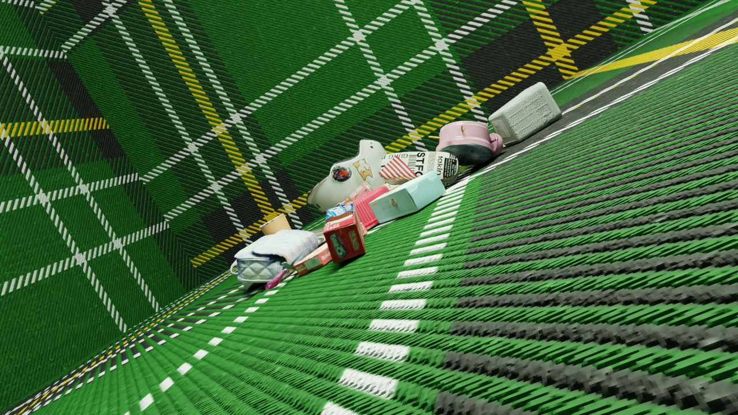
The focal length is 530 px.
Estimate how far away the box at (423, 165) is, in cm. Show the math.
Endpoints: (380, 167), (459, 167)
Physical size ≈ 16.3 cm
Apparent size = 459 − 380 = 79 px
Distance from the camera = focal length × physical size ÷ apparent size = 530 × 16.3 ÷ 79 = 109.4 cm
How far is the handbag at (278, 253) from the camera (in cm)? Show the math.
Endpoints: (237, 279), (313, 232)
Physical size ≈ 19.9 cm
Apparent size = √((313 − 237)² + (279 − 232)²) = 89 px
Distance from the camera = focal length × physical size ÷ apparent size = 530 × 19.9 ÷ 89 = 118.5 cm
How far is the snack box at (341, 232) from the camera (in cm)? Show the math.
Endpoints: (335, 206), (352, 258)
Physical size ≈ 9.4 cm
Apparent size = √((352 − 335)² + (258 − 206)²) = 55 px
Distance from the camera = focal length × physical size ÷ apparent size = 530 × 9.4 ÷ 55 = 90.6 cm
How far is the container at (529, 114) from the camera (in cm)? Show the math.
Endpoints: (495, 132), (553, 97)
Physical size ≈ 14.6 cm
Apparent size = √((553 − 495)² + (132 − 97)²) = 68 px
Distance from the camera = focal length × physical size ÷ apparent size = 530 × 14.6 ÷ 68 = 113.8 cm
